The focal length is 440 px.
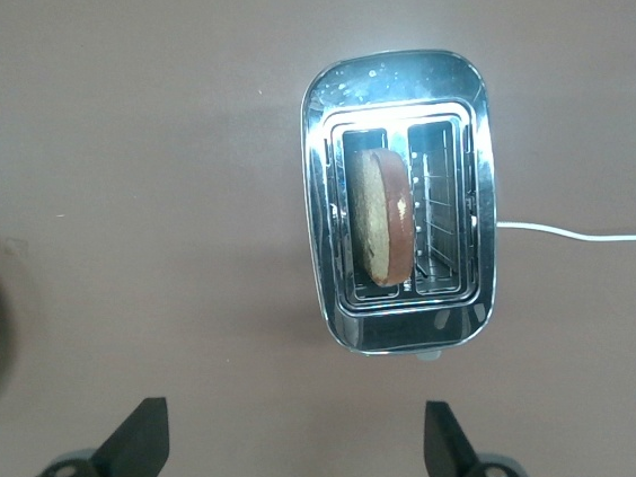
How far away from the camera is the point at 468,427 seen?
0.576 m

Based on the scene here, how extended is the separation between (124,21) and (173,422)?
0.510 m

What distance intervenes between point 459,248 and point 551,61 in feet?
0.983

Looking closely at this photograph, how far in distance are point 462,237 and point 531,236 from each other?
0.222 m

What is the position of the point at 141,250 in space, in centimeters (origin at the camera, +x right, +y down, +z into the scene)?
(-22.4, 1.6, 55.8)

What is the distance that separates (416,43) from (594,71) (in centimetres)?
21.3

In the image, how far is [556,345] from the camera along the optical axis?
55.5cm

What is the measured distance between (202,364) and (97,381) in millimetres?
146

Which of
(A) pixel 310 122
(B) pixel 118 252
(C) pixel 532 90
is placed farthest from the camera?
(B) pixel 118 252

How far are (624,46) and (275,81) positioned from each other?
1.345 feet

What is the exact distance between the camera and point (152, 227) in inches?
21.78

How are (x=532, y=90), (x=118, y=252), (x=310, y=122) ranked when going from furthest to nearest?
(x=118, y=252) > (x=532, y=90) > (x=310, y=122)

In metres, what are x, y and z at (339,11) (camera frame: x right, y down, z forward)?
(0.026, -0.262, 0.511)

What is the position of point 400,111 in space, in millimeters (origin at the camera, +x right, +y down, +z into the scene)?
(65, -100, 344)

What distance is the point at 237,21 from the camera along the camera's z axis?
0.516 meters

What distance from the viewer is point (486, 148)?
34.7 centimetres

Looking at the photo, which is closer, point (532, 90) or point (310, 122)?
point (310, 122)

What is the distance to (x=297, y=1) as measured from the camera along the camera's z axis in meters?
0.511

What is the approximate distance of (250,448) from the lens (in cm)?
59.1

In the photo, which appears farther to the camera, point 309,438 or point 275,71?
point 309,438

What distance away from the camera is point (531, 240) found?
53.7cm

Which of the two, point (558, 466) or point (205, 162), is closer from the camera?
point (205, 162)

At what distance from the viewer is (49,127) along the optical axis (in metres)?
0.541
